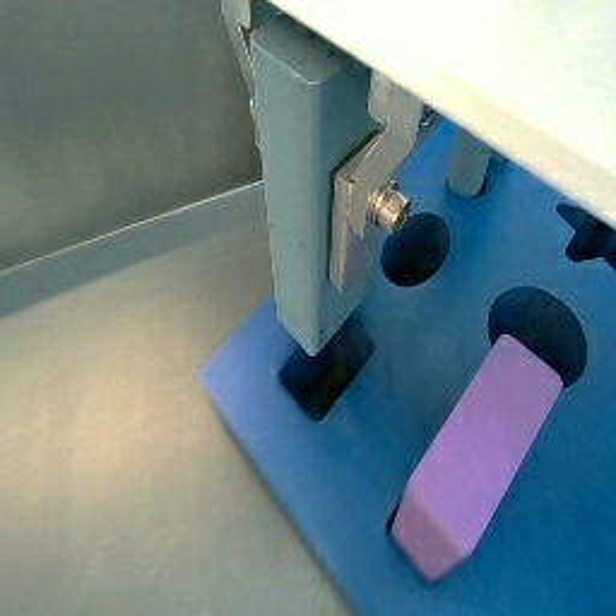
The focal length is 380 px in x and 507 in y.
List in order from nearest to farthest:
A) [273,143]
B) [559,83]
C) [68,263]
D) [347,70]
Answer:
[559,83], [347,70], [273,143], [68,263]

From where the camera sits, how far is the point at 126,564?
19.6 centimetres

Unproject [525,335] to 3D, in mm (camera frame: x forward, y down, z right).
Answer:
(203, 11, 123)

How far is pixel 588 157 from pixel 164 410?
8.93 inches

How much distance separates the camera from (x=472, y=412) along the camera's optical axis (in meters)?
0.11

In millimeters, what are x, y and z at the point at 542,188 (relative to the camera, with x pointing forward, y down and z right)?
(212, -51, 138)

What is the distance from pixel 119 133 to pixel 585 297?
0.984ft

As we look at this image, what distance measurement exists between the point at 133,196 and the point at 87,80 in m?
0.07

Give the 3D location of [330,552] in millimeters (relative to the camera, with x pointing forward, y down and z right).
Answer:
(143, 70, 11)

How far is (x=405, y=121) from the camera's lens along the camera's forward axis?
8.9 centimetres

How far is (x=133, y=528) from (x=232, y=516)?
5.5 centimetres

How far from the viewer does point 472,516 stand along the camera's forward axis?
0.10 metres

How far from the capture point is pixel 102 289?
280mm

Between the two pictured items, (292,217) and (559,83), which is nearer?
(559,83)

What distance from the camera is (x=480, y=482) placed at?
0.10 metres

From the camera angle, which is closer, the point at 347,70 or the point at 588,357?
the point at 347,70

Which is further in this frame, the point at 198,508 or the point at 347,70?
the point at 198,508

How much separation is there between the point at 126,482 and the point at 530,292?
0.762ft

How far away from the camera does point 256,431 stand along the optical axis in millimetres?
168

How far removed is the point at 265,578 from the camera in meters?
0.19

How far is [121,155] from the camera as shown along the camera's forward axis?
0.28m

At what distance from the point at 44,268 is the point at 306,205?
0.898 ft

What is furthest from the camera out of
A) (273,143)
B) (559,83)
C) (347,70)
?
(273,143)
